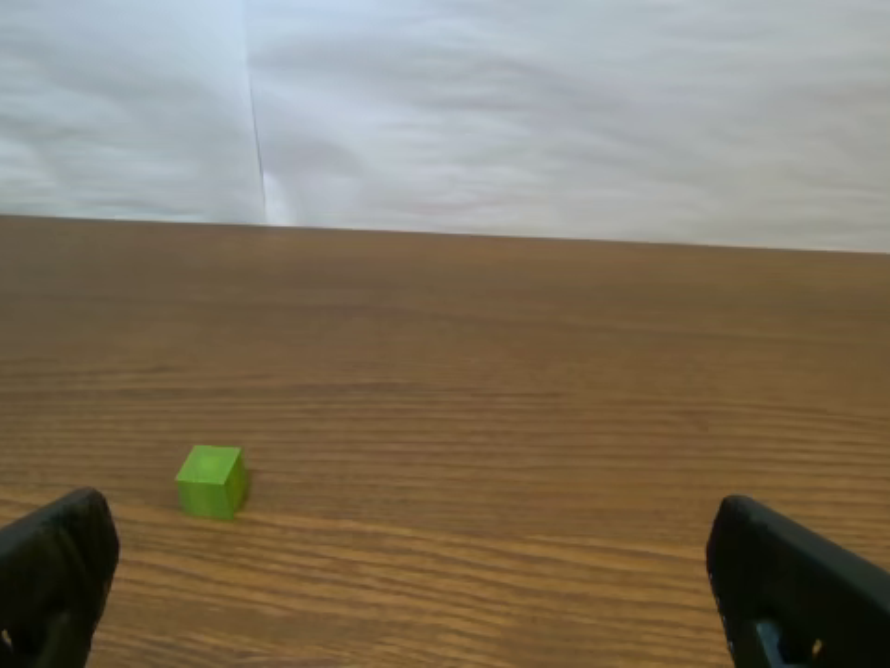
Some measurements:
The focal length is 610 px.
find the forward offset of the green cube seen at x=214, y=481 from the fingertips along the tool axis
[centimetres] Use a full sentence. Only counting the approach direction, the green cube seen at x=214, y=481 is forward of the fingertip plane by 14.0 cm.
Sideways adjustment for the green cube seen at x=214, y=481? [centimetres] Use a full sentence. Compared with the fingertips, the green cube seen at x=214, y=481 sits off to the side by 10.9 cm left.
